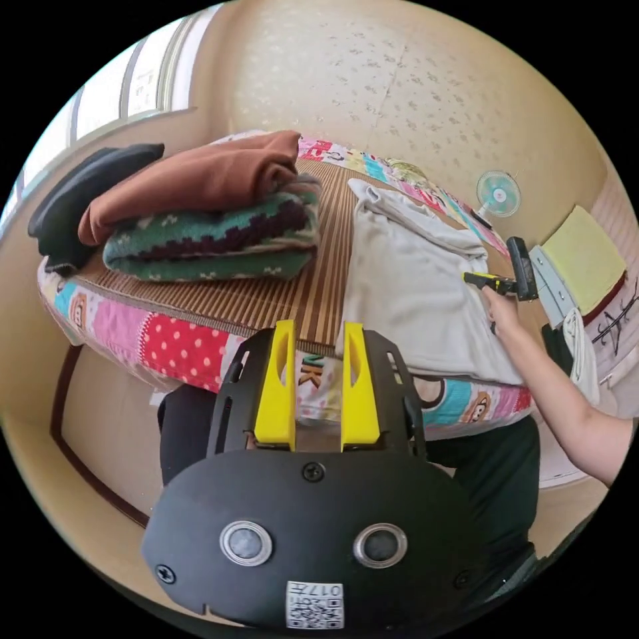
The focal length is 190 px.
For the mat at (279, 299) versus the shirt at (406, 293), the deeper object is the shirt.
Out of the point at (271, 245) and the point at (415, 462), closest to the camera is the point at (415, 462).
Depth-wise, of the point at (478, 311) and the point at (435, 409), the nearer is the point at (435, 409).
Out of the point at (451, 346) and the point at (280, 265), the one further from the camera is the point at (451, 346).
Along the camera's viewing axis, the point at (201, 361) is 182 mm out.
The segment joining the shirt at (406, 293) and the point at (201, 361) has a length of 317 mm.
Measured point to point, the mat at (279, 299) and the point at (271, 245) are 77 mm apart.
